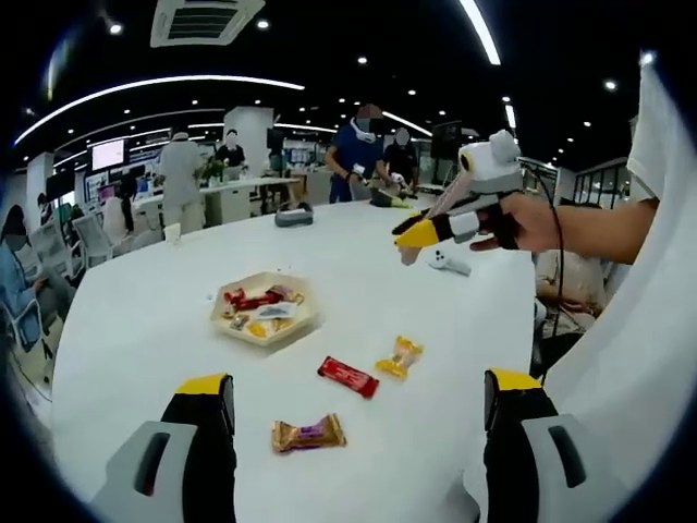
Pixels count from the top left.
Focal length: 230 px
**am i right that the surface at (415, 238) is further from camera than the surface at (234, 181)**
no

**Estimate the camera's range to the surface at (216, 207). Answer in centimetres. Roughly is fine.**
241

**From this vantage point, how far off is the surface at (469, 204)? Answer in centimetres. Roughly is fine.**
24

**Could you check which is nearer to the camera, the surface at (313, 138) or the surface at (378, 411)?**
surface at (378, 411)

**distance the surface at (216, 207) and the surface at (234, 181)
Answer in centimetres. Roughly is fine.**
78

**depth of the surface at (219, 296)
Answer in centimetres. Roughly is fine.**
40

